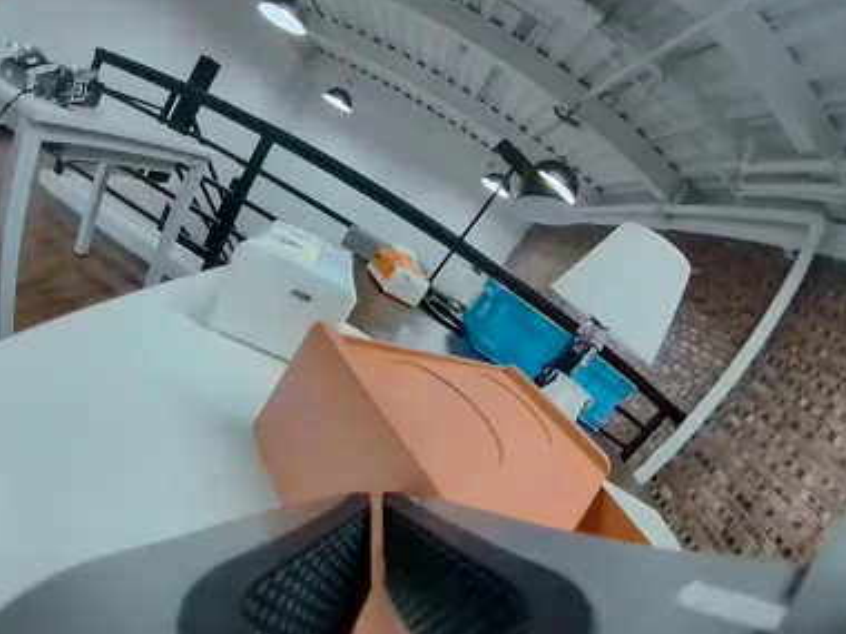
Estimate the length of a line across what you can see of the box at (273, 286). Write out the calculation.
Physical size ~ 9.1 cm
Edges: (228, 268), (346, 316)
Apparent size = sqrt((346 - 228)**2 + (316 - 268)**2) = 127 px
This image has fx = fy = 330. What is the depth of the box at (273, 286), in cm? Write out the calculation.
Distance = focal length * physical size / apparent size = 330 * 9.1 / 127 = 23.6 cm
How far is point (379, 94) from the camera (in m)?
4.845
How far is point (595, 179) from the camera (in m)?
3.805
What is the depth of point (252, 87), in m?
4.167
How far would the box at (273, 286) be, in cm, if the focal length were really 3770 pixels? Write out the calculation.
Distance = focal length * physical size / apparent size = 3770 * 9.1 / 127 = 270.1 cm
